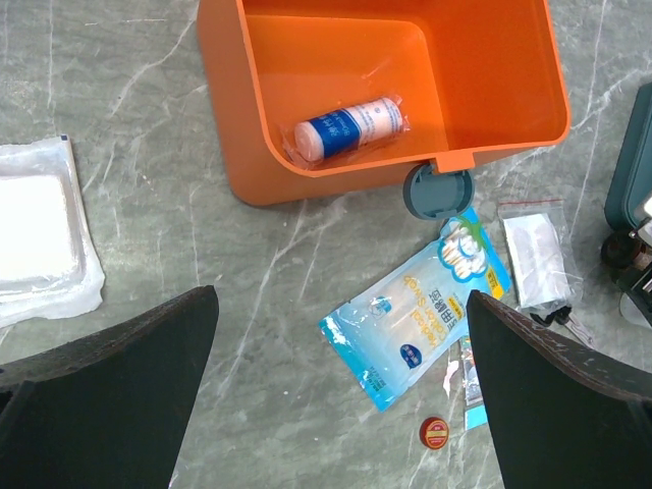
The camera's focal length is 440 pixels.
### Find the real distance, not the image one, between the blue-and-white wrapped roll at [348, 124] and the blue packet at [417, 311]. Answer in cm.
~16.0 centimetres

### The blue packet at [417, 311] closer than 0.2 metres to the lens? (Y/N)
N

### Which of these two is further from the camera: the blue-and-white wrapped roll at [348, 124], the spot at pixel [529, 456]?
the blue-and-white wrapped roll at [348, 124]

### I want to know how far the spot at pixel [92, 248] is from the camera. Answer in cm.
~28.7 centimetres

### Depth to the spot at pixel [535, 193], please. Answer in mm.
~442 millimetres

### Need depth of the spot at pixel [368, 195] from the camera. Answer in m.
~0.368 metres

